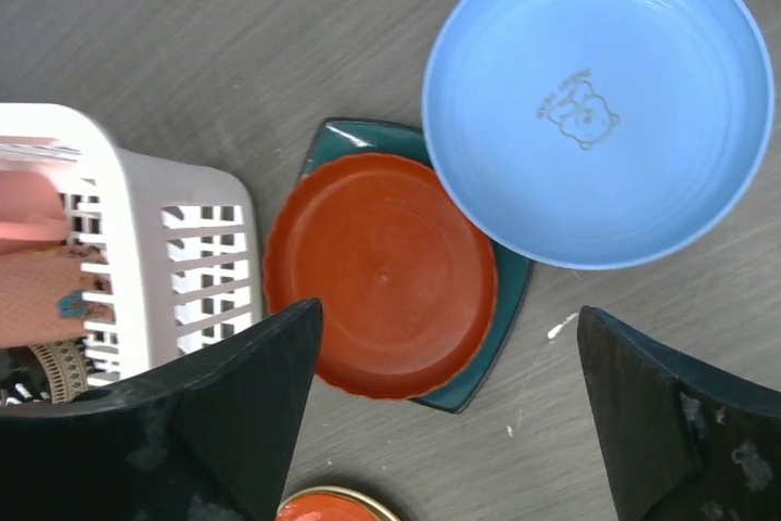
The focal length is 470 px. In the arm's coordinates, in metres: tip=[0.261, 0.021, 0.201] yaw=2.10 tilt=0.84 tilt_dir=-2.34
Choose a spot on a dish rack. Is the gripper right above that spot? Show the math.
Dish rack: at (161, 211)
Spot straight below the gripper: (526, 267)
Error right in the image: about -0.190 m
Error up in the image: about 0.035 m
Image right, in the arm's axes = (cos(yaw), sin(yaw)) = (cos(2.10), sin(2.10)) = (-0.505, 0.863)
Image up, in the arm's axes = (-sin(yaw), cos(yaw)) = (-0.863, -0.505)
Move = error right * image right + error up * image up = -0.190 * (-0.505, 0.863) + 0.035 * (-0.863, -0.505) = (0.066, -0.182) m
Goal = tip + move = (0.261, 0.021) + (0.066, -0.182) = (0.327, -0.161) m
Length of the move = sqrt(0.066^2 + (-0.182)^2) = 0.194 m
Lined up (within 0.02 m)? 0.194 >= 0.02, so no
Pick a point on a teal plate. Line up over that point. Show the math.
Teal plate: at (346, 136)
Spot straight below the gripper: (526, 267)
Error right in the image: about -0.126 m
Error up in the image: about 0.090 m
Image right, in the arm's axes = (cos(yaw), sin(yaw)) = (cos(2.10), sin(2.10)) = (-0.505, 0.863)
Image up, in the arm's axes = (-sin(yaw), cos(yaw)) = (-0.863, -0.505)
Move = error right * image right + error up * image up = -0.126 * (-0.505, 0.863) + 0.090 * (-0.863, -0.505) = (-0.014, -0.154) m
Goal = tip + move = (0.261, 0.021) + (-0.014, -0.154) = (0.247, -0.133) m
Length of the move = sqrt((-0.014)^2 + (-0.154)^2) = 0.155 m
Already lined up (within 0.02 m)? 0.155 >= 0.02, so no
